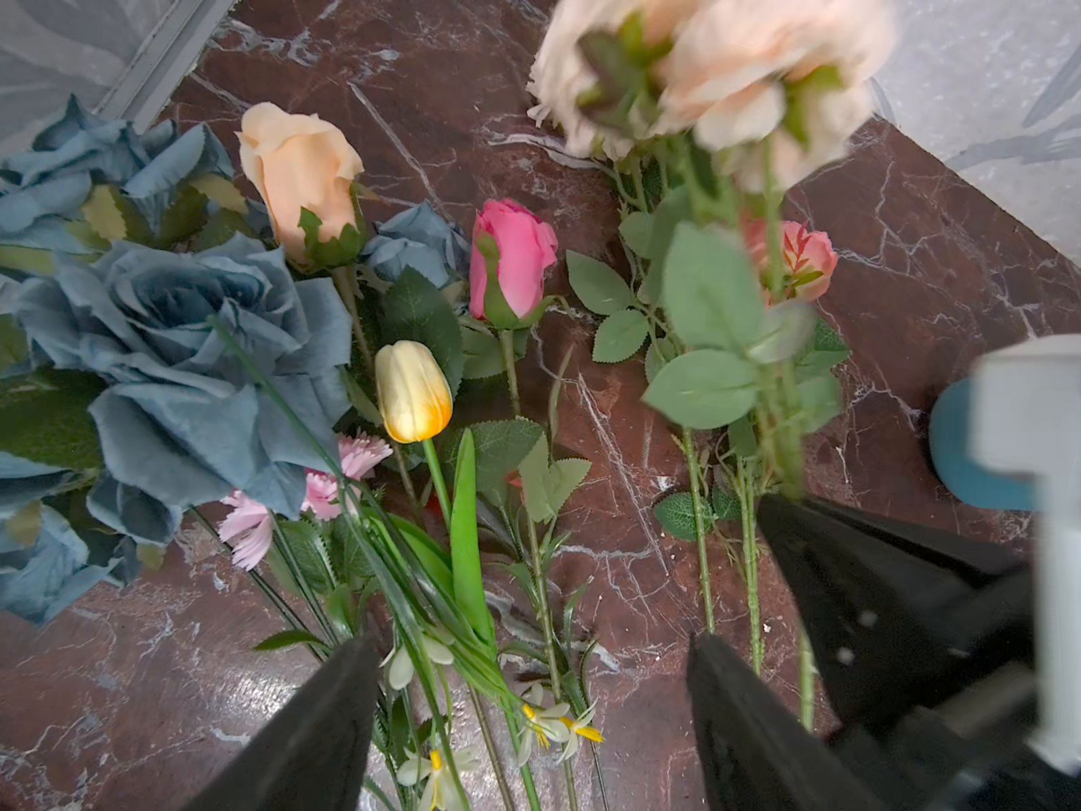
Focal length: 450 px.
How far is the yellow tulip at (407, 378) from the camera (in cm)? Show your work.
Physical size ≈ 4.2 cm
Edges: (396, 343), (427, 438)
Apparent size = √((427 − 396)² + (438 − 343)²) = 100 px
Depth = focal length × physical size / apparent size = 450 × 4.2 / 100 = 18.9 cm
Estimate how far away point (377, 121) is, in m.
0.292
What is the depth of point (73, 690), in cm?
22.7
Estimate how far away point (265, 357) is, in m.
0.151
